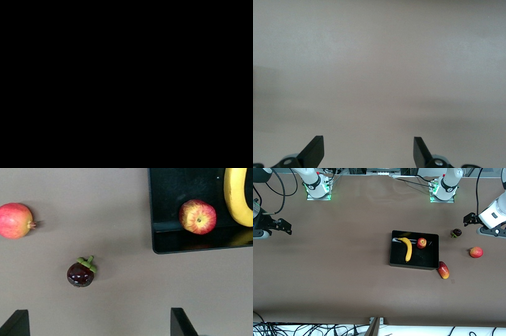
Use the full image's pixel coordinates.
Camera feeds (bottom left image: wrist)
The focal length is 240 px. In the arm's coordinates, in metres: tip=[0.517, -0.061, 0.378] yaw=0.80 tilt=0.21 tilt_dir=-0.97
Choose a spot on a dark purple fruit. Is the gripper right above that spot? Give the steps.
Dark purple fruit: at (81, 273)
Spot straight below the gripper: (118, 200)
Gap right in the image ≈ -0.084 m
Gap up in the image ≈ -0.152 m
Image right, in the arm's axes = (cos(yaw), sin(yaw)) = (cos(0.80), sin(0.80)) = (0.697, 0.717)
Image up, in the arm's axes = (-sin(yaw), cos(yaw)) = (-0.717, 0.697)
Move = gap right × image right + gap up × image up = -0.084 × (0.697, 0.717) + (-0.152) × (-0.717, 0.697) = (0.050, -0.166) m
Target = tip + move = (0.517, -0.061) + (0.050, -0.166) = (0.567, -0.227) m
Distance to move = √(0.050² + (-0.166)²) = 0.173 m
Lined up (within 0.02 m)? 0.173 ≥ 0.02, so no
